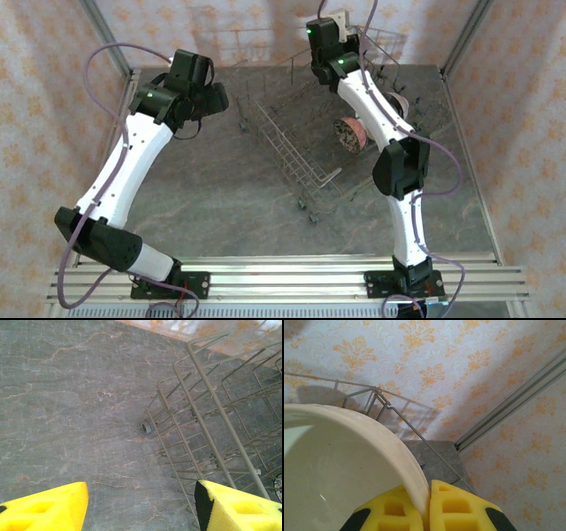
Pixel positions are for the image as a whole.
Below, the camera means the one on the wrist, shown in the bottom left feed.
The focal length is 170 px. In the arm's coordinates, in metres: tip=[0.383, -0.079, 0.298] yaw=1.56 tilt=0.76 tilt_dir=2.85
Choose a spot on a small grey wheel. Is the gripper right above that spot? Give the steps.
Small grey wheel: at (147, 427)
Where the gripper would land: (108, 479)
Offset right in the picture: about 0.074 m
Offset up in the picture: about 0.106 m
Picture right, in the arm's axes = (cos(yaw), sin(yaw)) = (cos(1.56), sin(1.56)) = (0.011, 1.000)
Picture up, in the arm's axes = (-sin(yaw), cos(yaw)) = (-1.000, 0.011)
Move = offset right * picture right + offset up * picture up = 0.074 * (0.011, 1.000) + 0.106 * (-1.000, 0.011) = (-0.105, 0.075) m
Goal = tip + move = (0.383, -0.079) + (-0.105, 0.075) = (0.278, -0.004) m
Distance to move = sqrt((-0.105)^2 + 0.075^2) = 0.129 m
Lined up (within 0.02 m)? 0.129 >= 0.02, so no
